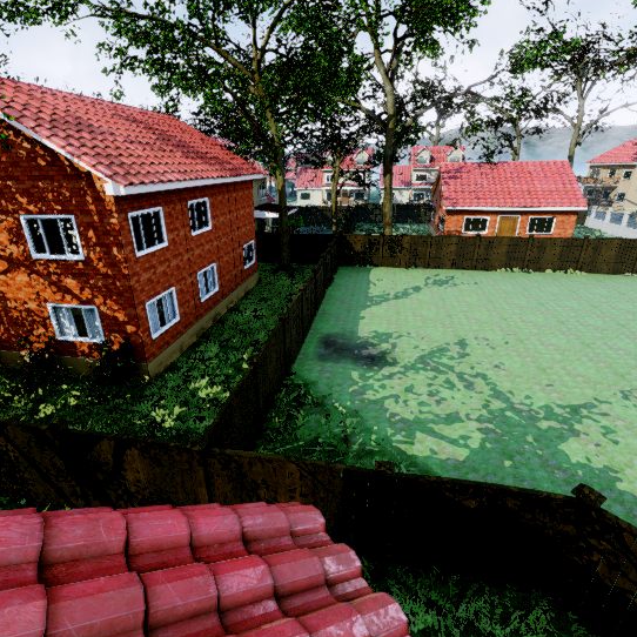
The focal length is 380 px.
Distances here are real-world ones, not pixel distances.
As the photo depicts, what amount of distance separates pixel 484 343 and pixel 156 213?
14190 mm

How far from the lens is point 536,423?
37.5 ft

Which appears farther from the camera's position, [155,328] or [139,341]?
[155,328]

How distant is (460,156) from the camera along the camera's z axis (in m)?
63.1

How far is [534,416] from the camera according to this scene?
11759mm

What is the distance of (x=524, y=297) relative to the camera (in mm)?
22040

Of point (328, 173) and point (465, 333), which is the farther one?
point (328, 173)

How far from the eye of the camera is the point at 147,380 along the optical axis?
13.3m

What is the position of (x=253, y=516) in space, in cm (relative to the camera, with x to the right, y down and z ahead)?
(-60, 182, 336)

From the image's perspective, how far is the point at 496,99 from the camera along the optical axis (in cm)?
3352

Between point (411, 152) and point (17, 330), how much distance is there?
66.0 meters

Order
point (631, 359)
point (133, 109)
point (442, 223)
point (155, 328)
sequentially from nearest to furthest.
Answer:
point (155, 328) → point (631, 359) → point (133, 109) → point (442, 223)

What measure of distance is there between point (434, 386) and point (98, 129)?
1474 centimetres

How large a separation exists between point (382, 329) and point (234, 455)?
39.9 feet

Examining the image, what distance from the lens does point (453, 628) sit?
612cm

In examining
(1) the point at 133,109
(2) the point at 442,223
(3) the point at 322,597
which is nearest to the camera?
(3) the point at 322,597

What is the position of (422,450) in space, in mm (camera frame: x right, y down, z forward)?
(2804, 3608, 10286)

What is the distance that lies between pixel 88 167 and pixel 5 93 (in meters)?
4.14

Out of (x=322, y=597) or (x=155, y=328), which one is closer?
(x=322, y=597)

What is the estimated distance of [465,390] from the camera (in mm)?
13064

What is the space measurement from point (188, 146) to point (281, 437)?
14.8 metres

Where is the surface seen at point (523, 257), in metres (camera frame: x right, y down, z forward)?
(14.12, -4.15, 26.95)

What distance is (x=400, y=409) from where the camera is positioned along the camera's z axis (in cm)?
1202
